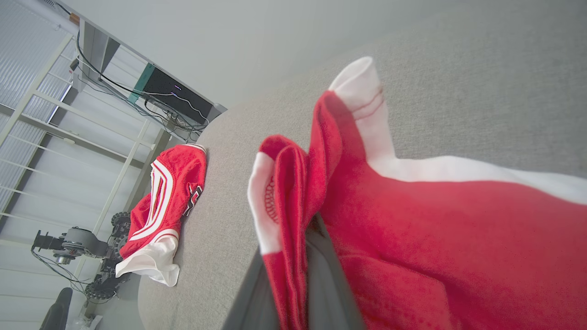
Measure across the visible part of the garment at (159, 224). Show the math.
Actual span ~ 24.1 cm
Edges: (145, 274), (183, 144)
Apparent span = sqrt((183 - 145)**2 + (274 - 144)**2) = 135 px
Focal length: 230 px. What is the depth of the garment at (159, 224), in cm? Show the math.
Distance from the camera = focal length * actual span / apparent span = 230 * 24.1 / 135 = 41.1 cm
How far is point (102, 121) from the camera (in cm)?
188.5
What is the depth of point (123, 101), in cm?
142.2
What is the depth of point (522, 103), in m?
0.146
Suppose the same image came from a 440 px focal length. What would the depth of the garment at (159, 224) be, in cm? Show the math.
Distance from the camera = focal length * actual span / apparent span = 440 * 24.1 / 135 = 78.5 cm
